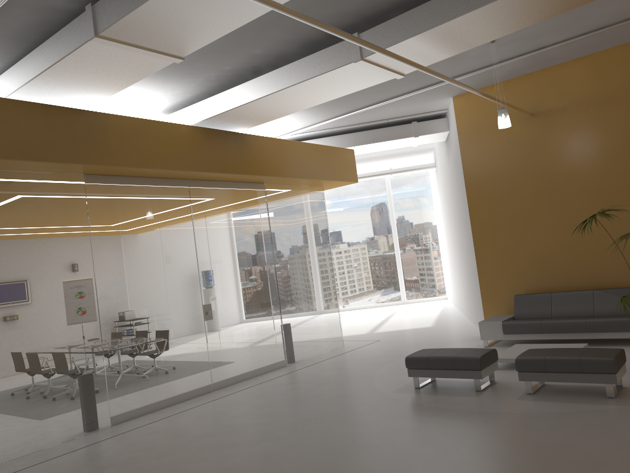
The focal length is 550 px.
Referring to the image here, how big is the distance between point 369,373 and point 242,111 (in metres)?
4.29

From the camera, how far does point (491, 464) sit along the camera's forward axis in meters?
4.26

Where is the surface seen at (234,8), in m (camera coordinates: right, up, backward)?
(-0.73, 2.06, -4.94)

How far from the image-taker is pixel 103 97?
6.77 meters

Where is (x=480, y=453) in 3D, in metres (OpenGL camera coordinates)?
(1.37, -1.79, -4.51)

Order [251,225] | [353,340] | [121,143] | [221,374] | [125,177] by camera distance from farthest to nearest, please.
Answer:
[353,340], [251,225], [221,374], [125,177], [121,143]

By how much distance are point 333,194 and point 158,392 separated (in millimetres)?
11997

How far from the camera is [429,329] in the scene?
1188 centimetres

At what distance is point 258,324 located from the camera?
929 centimetres

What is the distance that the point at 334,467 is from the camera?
15.2 feet

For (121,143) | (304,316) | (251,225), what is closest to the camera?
(121,143)

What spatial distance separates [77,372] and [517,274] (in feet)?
23.7

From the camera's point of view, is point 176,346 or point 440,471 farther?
point 176,346

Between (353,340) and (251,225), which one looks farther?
(353,340)

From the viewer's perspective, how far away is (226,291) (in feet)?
29.0

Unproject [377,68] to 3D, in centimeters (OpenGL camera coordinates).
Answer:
(76, 205, -667)

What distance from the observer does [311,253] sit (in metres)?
10.6

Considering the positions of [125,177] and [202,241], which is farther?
[202,241]

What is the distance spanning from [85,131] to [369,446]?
16.2 feet

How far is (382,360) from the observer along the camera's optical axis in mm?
9031

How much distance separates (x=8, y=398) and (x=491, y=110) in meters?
8.61

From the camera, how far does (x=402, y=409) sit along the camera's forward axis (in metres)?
6.08

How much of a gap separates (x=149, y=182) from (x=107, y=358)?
2534mm
